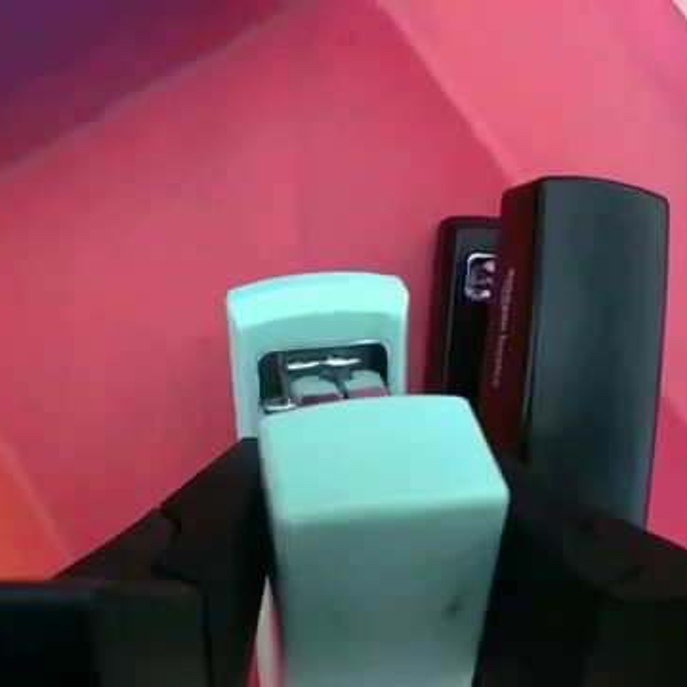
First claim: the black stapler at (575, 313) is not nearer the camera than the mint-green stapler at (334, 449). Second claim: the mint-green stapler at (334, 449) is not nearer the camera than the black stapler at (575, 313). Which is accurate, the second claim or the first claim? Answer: the first claim
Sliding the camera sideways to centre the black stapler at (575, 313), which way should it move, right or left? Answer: right
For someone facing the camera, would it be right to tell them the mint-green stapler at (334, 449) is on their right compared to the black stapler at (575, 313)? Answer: yes
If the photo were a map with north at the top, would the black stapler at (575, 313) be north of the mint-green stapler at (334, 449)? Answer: yes
